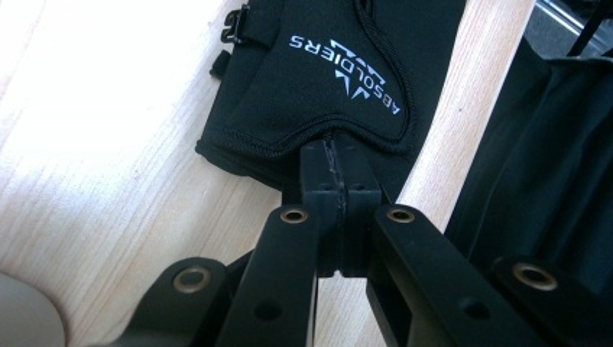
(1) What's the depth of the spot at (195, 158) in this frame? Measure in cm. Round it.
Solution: 15 cm
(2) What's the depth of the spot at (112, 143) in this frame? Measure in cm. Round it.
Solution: 14 cm
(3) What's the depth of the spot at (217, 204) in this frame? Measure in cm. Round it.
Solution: 15 cm
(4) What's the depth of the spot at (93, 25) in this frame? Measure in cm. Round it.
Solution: 15 cm
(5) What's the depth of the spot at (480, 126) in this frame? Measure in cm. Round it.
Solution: 18 cm
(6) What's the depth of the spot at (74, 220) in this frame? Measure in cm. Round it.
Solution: 14 cm
